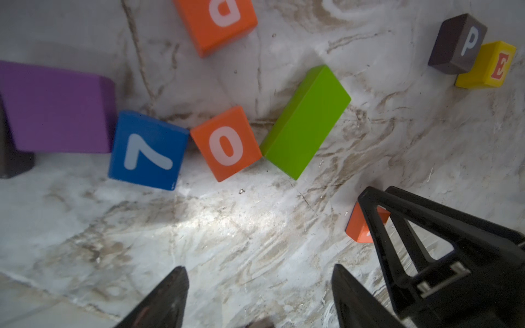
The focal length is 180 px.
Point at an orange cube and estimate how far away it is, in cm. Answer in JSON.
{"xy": [215, 22], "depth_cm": 8.0}
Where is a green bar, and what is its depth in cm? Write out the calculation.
Pixel: (305, 122)
Edge pixels: (276, 165), (335, 77)
Apparent span = √((335 - 276)² + (165 - 77)²) = 106 px
Actual span ≈ 6.0 cm
Distance = focal length × actual span / apparent span = 180 × 6.0 / 106 = 10.2 cm
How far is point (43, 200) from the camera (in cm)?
9.0
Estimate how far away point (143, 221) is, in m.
0.110
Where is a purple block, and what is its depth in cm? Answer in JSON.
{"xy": [57, 108], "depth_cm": 7.1}
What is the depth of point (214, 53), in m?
0.096
